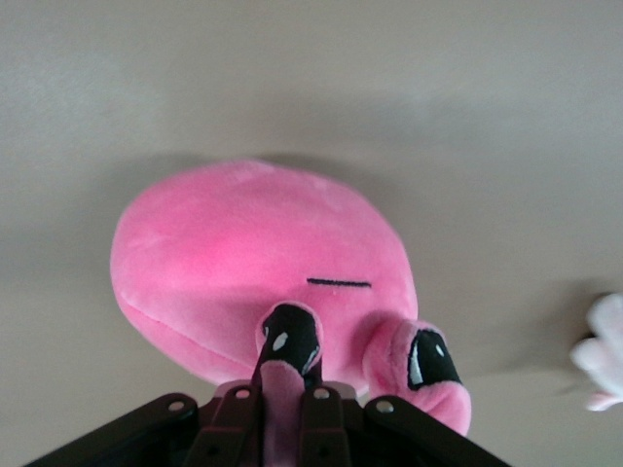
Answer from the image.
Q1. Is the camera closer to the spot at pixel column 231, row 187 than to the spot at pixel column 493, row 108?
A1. yes

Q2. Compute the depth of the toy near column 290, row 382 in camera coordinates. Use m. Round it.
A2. 0.12 m

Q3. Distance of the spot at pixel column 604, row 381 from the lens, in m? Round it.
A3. 0.43 m

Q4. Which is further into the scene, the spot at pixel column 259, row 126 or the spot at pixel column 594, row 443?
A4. the spot at pixel column 594, row 443

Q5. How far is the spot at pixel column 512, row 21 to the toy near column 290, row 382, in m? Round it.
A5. 0.34 m

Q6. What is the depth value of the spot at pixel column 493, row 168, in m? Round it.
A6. 0.35 m

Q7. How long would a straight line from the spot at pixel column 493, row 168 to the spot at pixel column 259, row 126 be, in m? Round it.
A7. 0.22 m

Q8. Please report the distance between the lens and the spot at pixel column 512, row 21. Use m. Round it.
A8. 0.31 m

